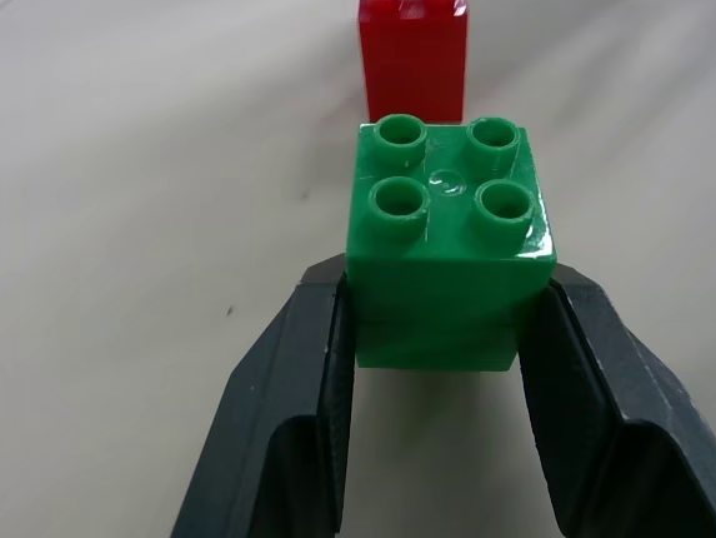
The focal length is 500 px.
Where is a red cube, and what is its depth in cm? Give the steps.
Location: (412, 13)
Endpoints: (360, 40), (465, 40)
Apparent span = 465 - 360 = 105 px
Real span ≈ 3.1 cm
Distance = focal length * real span / apparent span = 500 * 3.1 / 105 = 14.8 cm
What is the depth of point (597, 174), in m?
0.147
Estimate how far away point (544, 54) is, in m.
0.195
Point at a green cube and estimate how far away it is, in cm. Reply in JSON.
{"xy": [451, 249], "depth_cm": 7.7}
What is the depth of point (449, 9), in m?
0.141
